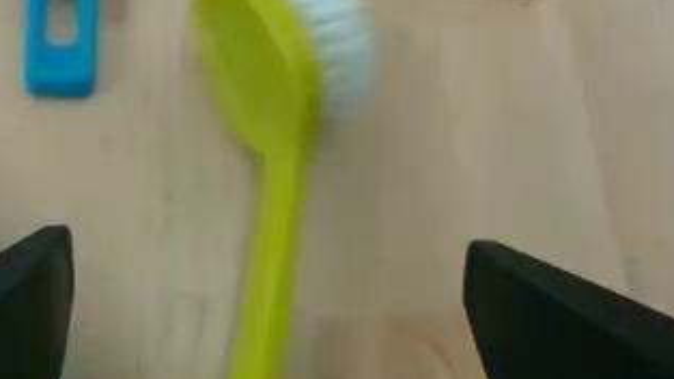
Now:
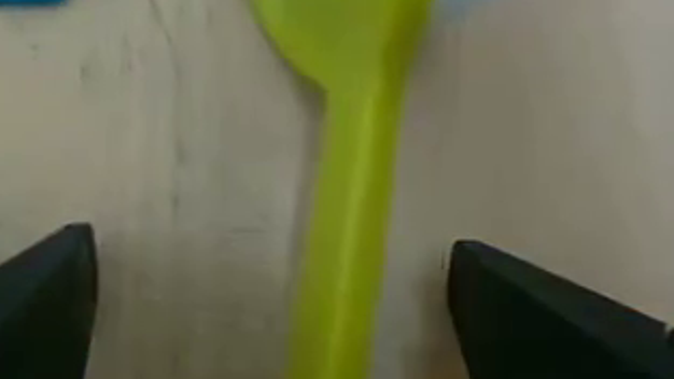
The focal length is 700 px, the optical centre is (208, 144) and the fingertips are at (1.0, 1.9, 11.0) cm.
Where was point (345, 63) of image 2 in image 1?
[273, 140]
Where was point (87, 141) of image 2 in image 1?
[105, 188]
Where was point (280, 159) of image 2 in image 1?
[233, 200]
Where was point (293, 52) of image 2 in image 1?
[241, 132]
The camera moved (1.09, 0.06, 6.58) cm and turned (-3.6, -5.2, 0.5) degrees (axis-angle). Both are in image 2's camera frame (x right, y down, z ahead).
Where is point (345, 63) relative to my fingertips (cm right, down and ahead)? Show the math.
Match in image 1: (273, 140)
Lens distortion: small
Without the rotation = (273, 140) rotated by (3.6, 5.2, -0.5) degrees = (338, 95)
Disparity in y = 95 - 63 = 32 px
Pixels from centre = 95 - 144 = -49 px
Depth = (focal length × move down - pixels from centre × move ahead) / disparity = (700 × 0.06 - (-49) × 6.58) / 32 = (42 - (-322.42)) / 32 = 364.42 / 32 = 11.4 cm
Right of the camera = (x - centre x) × depth / focal length = (345 - 208) × 11.4 / 700 = 2.2 cm
Down from the camera = (y - centre y) × depth / focal length = (63 - 144) × 11.4 / 700 = -1.3 cm
From the fingertips = (right, down, depth) - fingertips = (2.2, -1.3, 11.4) - (1.0, 1.9, 11.0) = (1.2, -3.2, 0.4) cm
Between the fingers? no
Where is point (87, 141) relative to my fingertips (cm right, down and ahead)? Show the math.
Match in image 1: (105, 188)
Lens distortion: small
Without the rotation = (105, 188) rotated by (3.6, 5.2, -0.5) degrees = (170, 144)
Disparity in x = 170 - 87 = 83 px
Pixels from centre = 170 - 208 = -38 px
Depth = (focal length × move right - pixels from centre × move ahead) / disparity = (700 × 1.09 - (-38) × 6.58) / 83 = (763 - (-250.04)) / 83 = 1013.04 / 83 = 12.2 cm
Right of the camera = (x - centre x) × depth / focal length = (87 - 208) × 12.2 / 700 = -2.1 cm
Down from the camera = (y - centre y) × depth / focal length = (141 - 144) × 12.2 / 700 = -0.1 cm
From the fingertips = (right, down, depth) - fingertips = (-2.1, -0.1, 12.2) - (1.0, 1.9, 11.0) = (-3.1, -2.0, 1.2) cm
Between the fingers? no
